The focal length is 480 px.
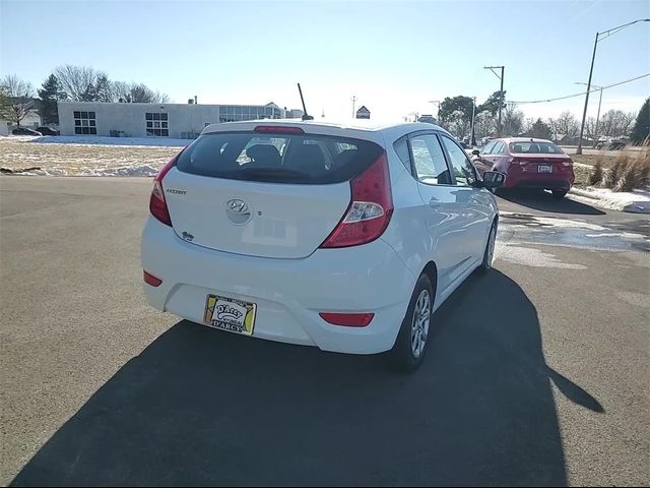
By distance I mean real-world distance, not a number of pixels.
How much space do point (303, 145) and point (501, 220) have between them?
8002mm

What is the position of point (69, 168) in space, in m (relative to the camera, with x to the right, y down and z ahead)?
(-10.55, -3.13, 20.00)

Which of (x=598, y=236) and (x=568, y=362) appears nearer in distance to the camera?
(x=568, y=362)

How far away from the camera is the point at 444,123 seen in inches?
2921

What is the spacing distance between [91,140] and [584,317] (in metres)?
57.7

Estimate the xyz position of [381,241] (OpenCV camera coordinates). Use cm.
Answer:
(34, -2, 288)

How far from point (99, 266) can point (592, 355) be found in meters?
5.20

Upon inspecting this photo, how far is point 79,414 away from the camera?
281 cm

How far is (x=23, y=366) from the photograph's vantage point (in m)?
3.35

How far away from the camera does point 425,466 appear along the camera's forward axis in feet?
8.06

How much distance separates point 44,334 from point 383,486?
2.97 m

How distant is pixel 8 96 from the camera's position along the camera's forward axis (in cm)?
6956

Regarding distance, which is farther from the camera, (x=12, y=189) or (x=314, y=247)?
(x=12, y=189)

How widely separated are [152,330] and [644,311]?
15.7ft

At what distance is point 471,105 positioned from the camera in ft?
241

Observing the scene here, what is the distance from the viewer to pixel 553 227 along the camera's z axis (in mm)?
9445

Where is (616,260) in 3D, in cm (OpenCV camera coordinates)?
(421, 24, 698)

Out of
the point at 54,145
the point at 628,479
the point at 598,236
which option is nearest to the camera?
the point at 628,479

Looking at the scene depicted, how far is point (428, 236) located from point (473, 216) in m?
1.52

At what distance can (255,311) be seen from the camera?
9.71 feet

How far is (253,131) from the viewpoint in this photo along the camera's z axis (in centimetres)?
338

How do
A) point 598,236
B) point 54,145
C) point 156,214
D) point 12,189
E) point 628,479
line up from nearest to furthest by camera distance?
1. point 628,479
2. point 156,214
3. point 598,236
4. point 12,189
5. point 54,145

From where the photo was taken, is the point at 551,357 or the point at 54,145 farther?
the point at 54,145
